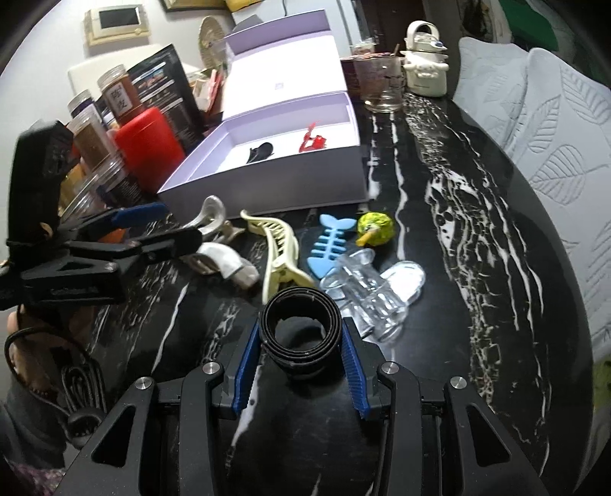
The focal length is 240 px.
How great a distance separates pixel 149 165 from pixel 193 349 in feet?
1.099

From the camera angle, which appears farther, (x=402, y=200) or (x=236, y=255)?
(x=402, y=200)

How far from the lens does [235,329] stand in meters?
0.162

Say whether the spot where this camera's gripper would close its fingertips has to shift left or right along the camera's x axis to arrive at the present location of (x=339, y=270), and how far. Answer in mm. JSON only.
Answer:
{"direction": "right", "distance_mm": 25}

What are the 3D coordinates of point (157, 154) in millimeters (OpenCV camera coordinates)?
(-244, -181, 318)

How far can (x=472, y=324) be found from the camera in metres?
0.116

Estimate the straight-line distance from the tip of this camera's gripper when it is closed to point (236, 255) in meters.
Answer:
0.071

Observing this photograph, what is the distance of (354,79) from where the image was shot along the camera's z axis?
0.366 m

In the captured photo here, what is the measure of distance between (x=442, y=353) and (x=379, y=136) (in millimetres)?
289

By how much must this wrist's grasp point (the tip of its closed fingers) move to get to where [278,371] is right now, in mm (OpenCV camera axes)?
(-15, 33, 6)

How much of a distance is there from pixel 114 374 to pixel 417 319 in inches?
10.60

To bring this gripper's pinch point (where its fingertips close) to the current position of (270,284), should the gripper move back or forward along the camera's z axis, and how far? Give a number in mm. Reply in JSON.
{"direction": "forward", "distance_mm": 29}

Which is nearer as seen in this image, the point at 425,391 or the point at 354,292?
the point at 425,391

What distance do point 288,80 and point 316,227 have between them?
0.308m

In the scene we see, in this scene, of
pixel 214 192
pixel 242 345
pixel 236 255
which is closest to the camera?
pixel 242 345

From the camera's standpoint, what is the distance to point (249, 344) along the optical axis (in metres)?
0.094

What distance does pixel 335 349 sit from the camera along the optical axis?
104mm

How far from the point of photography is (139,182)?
336 millimetres

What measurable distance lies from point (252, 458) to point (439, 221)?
22.2 cm

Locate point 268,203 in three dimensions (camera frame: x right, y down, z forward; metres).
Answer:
(-0.032, -0.055, 0.223)

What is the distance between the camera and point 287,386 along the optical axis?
0.127 m

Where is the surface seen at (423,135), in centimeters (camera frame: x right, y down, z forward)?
(17.5, -17.8, 26.8)

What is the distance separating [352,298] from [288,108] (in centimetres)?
33.2

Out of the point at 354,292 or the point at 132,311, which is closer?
the point at 354,292

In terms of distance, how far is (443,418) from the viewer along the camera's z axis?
0.181 feet

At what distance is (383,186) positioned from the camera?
0.216m

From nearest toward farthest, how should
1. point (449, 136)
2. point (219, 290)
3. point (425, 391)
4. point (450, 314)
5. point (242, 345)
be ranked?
1. point (425, 391)
2. point (242, 345)
3. point (450, 314)
4. point (219, 290)
5. point (449, 136)
